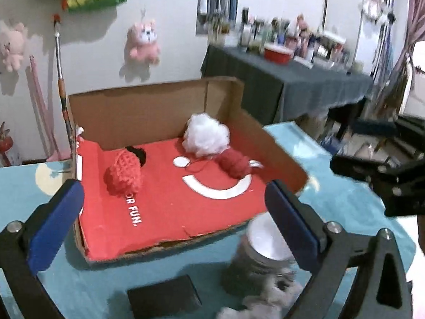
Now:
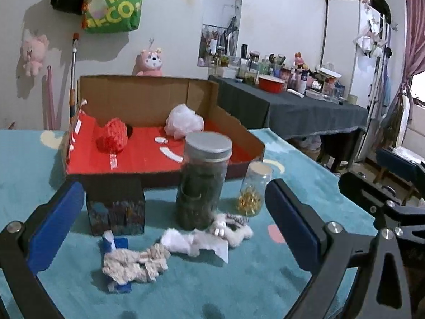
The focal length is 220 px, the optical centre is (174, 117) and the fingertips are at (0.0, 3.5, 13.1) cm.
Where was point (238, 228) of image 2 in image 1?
[288, 286]
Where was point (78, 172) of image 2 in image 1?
[103, 257]
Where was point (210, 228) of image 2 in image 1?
[262, 294]
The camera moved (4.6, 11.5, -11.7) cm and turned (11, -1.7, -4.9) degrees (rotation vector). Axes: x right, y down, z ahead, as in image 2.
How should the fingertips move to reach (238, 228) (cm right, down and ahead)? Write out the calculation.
Same point in image 1: (288, 286)
Lens distortion: too large to triangulate
Estimated depth ~ 26.1 cm
Right of the camera ~ 8.6 cm
Down from the camera ~ 14.8 cm
From the fingertips = (right, down, depth) - fingertips = (8.6, 14.8, 26.1) - (0.0, 3.5, 13.1) = (8.6, 11.3, 13.0) cm
Would closing now pinch that exact spot? no
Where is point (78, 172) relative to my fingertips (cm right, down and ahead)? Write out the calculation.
Same point in image 1: (103, 257)
Lens distortion: too large to triangulate
Estimated depth ~ 32.4 cm
Right of the camera ~ -15.4 cm
Down from the camera ~ 8.8 cm
From the fingertips = (right, down, depth) - fingertips = (-15.4, 8.8, 32.4) - (0.0, 3.5, 13.1) = (-15.4, 5.3, 19.3) cm
Would closing now pinch that exact spot? no
